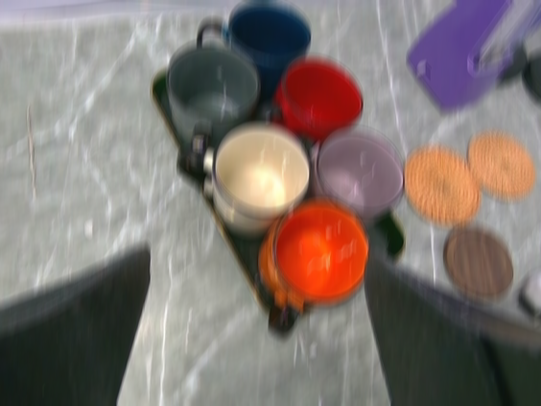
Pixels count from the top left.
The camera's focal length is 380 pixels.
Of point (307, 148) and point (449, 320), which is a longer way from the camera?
point (307, 148)
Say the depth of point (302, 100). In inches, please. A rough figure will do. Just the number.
17
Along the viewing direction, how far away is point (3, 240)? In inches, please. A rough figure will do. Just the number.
14
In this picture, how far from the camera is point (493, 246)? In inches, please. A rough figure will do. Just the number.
18
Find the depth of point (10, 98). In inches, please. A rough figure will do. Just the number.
16
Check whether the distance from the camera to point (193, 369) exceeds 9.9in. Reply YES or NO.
YES.
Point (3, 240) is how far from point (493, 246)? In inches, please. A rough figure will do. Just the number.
21
